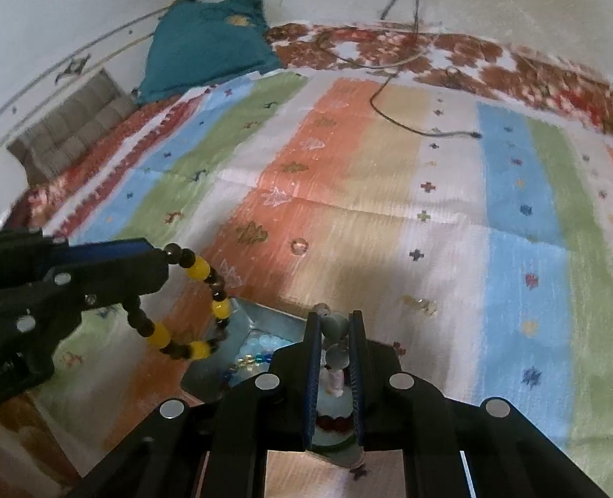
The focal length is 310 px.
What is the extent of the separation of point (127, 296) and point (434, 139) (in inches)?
19.16

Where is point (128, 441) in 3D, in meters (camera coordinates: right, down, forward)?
(-0.044, 0.045, 0.054)

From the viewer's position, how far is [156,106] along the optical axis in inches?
26.86

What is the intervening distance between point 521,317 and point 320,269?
22.3 centimetres

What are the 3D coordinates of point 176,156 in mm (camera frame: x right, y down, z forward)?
(-242, -168, 514)

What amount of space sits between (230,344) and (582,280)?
402mm

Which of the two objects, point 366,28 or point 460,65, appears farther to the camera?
point 366,28

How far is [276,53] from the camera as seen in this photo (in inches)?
30.40

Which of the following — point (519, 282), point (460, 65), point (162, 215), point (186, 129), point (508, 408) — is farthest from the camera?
point (460, 65)

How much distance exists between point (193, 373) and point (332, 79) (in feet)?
2.162

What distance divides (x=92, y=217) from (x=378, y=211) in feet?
1.539

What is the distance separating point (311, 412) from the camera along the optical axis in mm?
74

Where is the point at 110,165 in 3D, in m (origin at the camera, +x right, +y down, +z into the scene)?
(-0.423, -0.175, 0.546)

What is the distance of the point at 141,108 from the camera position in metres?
0.694

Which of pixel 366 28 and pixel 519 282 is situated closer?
pixel 519 282

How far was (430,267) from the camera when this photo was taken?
1.021 ft

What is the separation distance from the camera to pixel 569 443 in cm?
16.2

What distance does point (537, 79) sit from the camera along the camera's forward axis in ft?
1.843

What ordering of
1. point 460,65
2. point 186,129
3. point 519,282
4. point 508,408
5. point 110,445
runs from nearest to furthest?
point 508,408
point 110,445
point 519,282
point 186,129
point 460,65

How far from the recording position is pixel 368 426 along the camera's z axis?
2.61 inches

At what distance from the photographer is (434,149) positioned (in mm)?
437

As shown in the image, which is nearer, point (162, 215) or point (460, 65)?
point (162, 215)

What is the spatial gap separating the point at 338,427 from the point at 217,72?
829 mm
